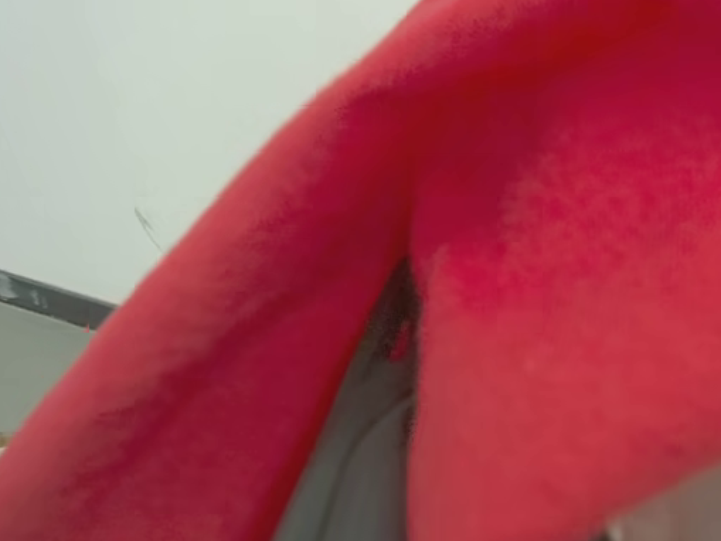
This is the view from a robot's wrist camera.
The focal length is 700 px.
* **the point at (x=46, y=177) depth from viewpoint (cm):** 75.2
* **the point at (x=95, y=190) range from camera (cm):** 73.9
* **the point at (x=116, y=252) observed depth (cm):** 77.7
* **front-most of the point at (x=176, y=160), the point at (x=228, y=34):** point at (x=228, y=34)
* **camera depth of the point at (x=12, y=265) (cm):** 84.6
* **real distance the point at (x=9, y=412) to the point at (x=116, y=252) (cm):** 19.4
